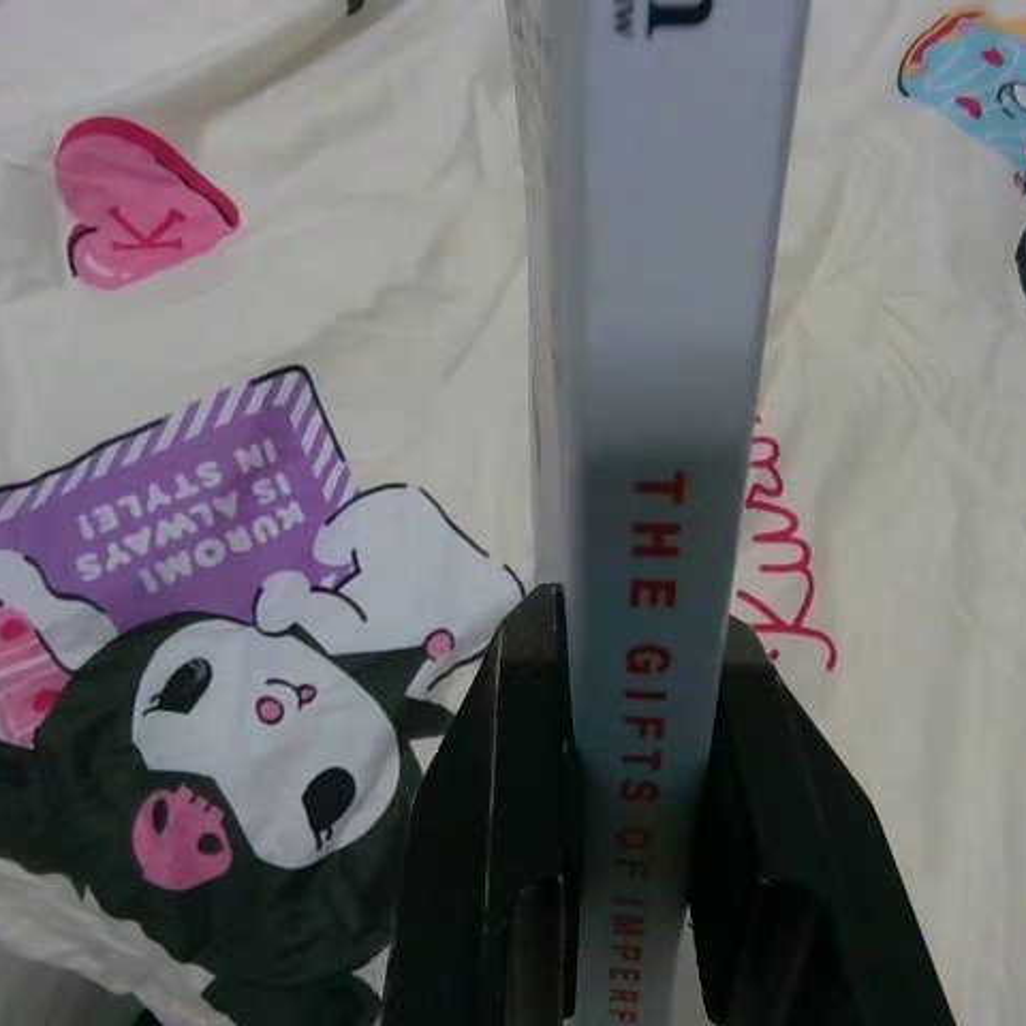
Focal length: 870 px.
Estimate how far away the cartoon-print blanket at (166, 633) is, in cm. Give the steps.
True size ≈ 19.3 cm
Edges: (79, 890), (253, 380)
Apparent size = √((253 - 79)² + (890 - 380)²) = 539 px
Depth = focal length × true size / apparent size = 870 × 19.3 / 539 = 31.2 cm
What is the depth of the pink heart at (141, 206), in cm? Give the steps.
True size ≈ 6.4 cm
Edges: (106, 118), (165, 267)
Apparent size = √((165 - 106)² + (267 - 118)²) = 160 px
Depth = focal length × true size / apparent size = 870 × 6.4 / 160 = 34.8 cm
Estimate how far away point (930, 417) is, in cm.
36.4
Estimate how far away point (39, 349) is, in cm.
32.8
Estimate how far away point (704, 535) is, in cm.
6.2
